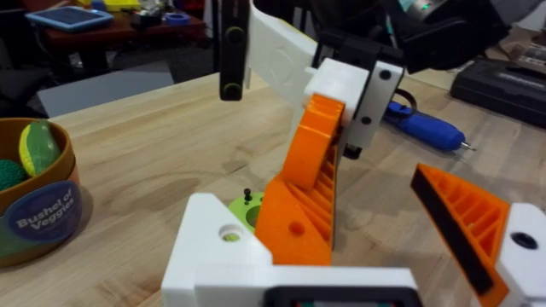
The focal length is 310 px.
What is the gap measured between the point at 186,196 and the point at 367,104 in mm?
265

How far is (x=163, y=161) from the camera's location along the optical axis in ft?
1.451

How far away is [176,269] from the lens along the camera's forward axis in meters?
0.074

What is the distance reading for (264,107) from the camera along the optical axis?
596 mm

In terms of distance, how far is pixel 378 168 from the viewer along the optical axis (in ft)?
1.545

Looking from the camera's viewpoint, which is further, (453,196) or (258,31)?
(258,31)

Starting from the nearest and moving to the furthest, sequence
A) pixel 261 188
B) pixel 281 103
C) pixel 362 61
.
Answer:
pixel 362 61
pixel 261 188
pixel 281 103

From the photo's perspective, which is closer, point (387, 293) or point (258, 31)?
point (387, 293)

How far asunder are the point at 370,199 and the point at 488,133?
337 millimetres

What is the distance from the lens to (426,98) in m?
0.699

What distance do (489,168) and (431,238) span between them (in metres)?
0.216

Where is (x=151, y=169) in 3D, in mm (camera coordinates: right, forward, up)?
(-164, 429, -17)

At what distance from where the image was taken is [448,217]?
11.8 centimetres

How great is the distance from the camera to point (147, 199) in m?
0.382

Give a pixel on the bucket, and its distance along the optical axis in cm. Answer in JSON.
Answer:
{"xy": [33, 205], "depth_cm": 26.5}

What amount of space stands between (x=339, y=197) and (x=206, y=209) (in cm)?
34.1

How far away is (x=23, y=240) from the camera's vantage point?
0.273m

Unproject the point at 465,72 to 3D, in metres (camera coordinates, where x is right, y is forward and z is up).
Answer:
(0.439, 0.700, 0.189)
